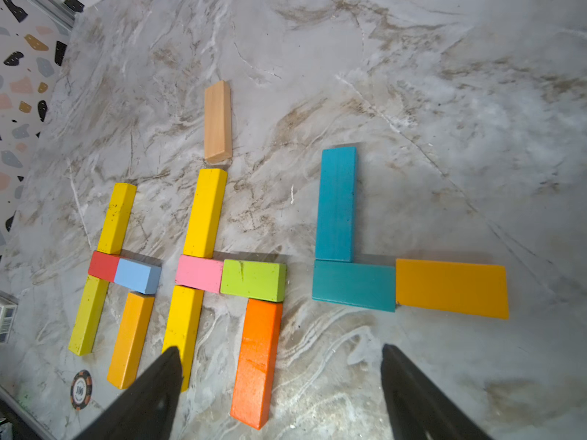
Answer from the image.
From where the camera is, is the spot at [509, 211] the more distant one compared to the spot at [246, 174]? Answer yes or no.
No
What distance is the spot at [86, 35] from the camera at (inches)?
19.7 in
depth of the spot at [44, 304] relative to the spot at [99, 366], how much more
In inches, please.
2.9 in
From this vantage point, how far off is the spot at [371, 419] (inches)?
7.0 in
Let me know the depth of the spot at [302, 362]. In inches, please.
8.0 in
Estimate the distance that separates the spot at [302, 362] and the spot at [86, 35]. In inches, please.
28.1 in
